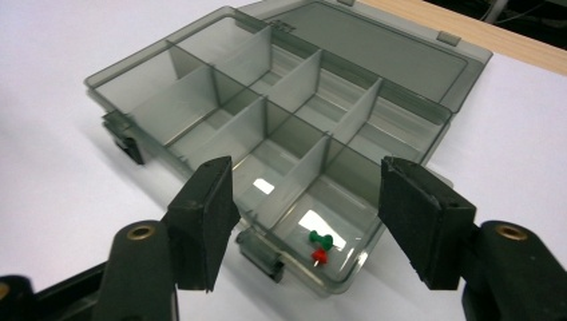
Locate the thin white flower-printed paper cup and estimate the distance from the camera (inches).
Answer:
Thin white flower-printed paper cup not visible.
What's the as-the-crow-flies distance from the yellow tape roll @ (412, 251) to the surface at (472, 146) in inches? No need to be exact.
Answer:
Not in view.
